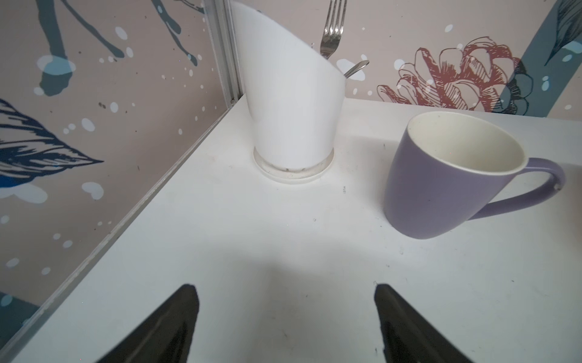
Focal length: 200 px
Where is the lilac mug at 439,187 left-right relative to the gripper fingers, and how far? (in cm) Roughly 11.6 cm to the right.
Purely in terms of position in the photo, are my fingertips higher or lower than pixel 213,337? In the photo, the fingertips appear higher than pixel 213,337.
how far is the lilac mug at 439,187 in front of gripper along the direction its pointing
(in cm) About 7.3 cm.
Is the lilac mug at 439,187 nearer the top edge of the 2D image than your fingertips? Yes.
